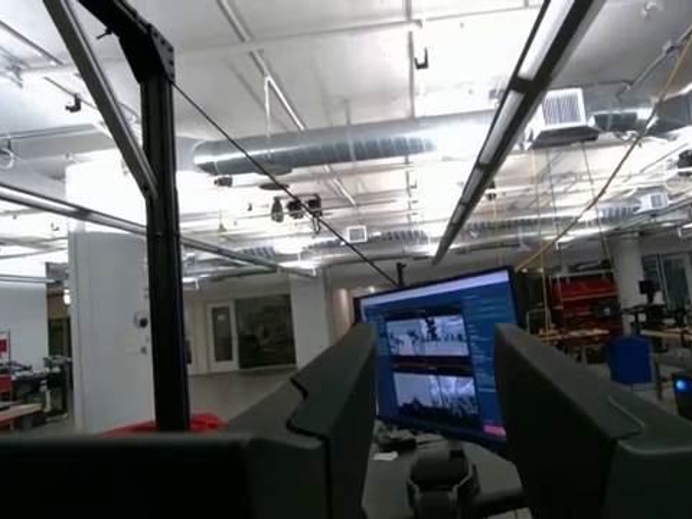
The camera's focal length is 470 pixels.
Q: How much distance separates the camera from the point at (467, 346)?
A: Approximately 1.16 m.
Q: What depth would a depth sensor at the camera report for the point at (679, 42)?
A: It's about 3.19 m away.
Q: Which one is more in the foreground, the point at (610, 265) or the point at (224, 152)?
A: The point at (224, 152) is nearer.
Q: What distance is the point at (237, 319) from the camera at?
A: It's roughly 6.05 m from the lens.
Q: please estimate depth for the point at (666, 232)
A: 5.55 m from the camera.
